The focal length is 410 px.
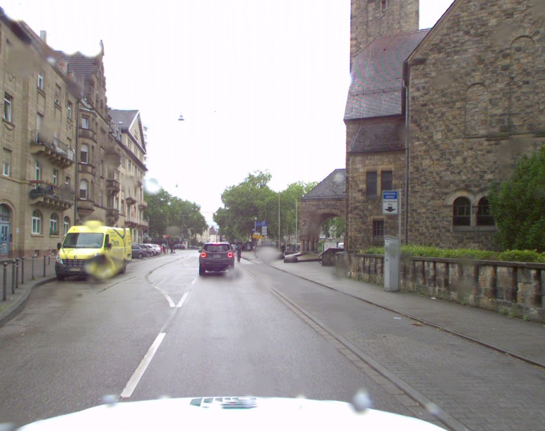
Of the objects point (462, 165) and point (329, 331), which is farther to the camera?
point (462, 165)

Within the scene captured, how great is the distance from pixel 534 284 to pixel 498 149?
14062 millimetres

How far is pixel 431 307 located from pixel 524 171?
1216 centimetres

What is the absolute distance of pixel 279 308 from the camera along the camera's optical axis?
384 inches

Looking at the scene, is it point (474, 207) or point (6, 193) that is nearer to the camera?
point (474, 207)

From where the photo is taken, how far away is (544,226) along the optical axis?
692 inches

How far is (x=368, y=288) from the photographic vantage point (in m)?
13.9

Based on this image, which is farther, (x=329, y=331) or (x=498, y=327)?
(x=498, y=327)

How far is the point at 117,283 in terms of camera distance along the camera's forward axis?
15526 millimetres

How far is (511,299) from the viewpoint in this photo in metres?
8.98

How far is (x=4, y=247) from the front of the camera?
22.6m

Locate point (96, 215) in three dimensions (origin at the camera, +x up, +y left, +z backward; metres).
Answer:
(0.02, 20.55, -44.74)

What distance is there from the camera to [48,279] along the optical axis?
15.5 metres

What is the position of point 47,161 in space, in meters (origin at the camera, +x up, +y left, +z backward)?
(4.23, 18.03, -30.65)

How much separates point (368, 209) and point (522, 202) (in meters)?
7.88

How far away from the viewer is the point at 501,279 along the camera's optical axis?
30.7 feet

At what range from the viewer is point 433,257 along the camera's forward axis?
1194 cm

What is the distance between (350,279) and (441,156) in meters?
8.15

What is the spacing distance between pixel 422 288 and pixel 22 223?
2611 centimetres

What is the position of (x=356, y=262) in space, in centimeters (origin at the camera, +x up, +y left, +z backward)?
(-204, -344, -1815)

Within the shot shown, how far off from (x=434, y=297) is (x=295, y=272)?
10861 millimetres

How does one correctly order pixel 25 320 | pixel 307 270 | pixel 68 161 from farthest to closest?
pixel 68 161, pixel 307 270, pixel 25 320

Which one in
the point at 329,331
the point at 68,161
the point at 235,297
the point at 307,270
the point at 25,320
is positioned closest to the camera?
the point at 329,331
